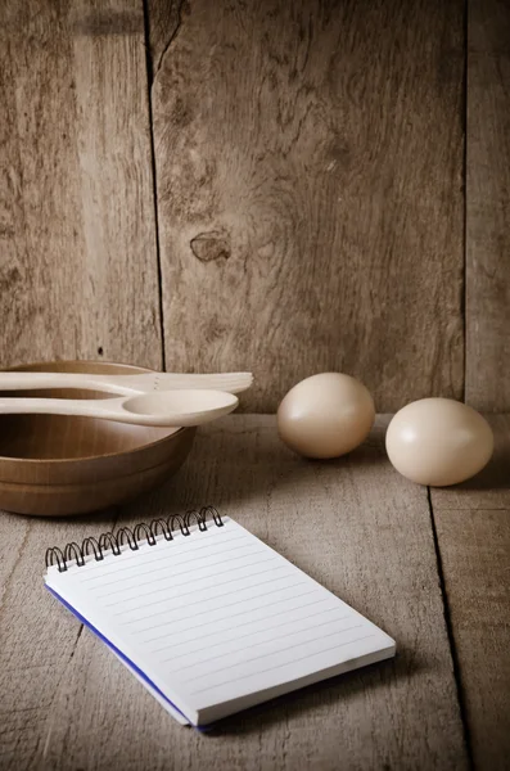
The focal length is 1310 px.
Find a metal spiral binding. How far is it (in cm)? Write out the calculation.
Location: (130, 537)
Endpoints: (46, 562), (219, 514)
Apparent size = √((219 − 46)² + (562 − 514)²) = 180 px
True size ≈ 8.5 cm
Depth = focal length × true size ÷ apparent size = 1310 × 8.5 ÷ 180 = 61.9 cm
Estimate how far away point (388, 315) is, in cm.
78.2
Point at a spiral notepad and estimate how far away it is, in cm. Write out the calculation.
Location: (210, 613)
Endpoints: (48, 567), (392, 654)
Apparent size = √((392 − 48)² + (654 − 567)²) = 355 px
True size ≈ 15.0 cm
Depth = focal length × true size ÷ apparent size = 1310 × 15.0 ÷ 355 = 55.4 cm
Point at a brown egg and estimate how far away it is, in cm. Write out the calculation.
Location: (438, 442)
Endpoints: (386, 440), (492, 443)
Apparent size = √((492 − 386)² + (443 − 440)²) = 106 px
True size ≈ 5.5 cm
Depth = focal length × true size ÷ apparent size = 1310 × 5.5 ÷ 106 = 68.0 cm
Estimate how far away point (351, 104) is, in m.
0.742
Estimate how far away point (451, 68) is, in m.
0.731
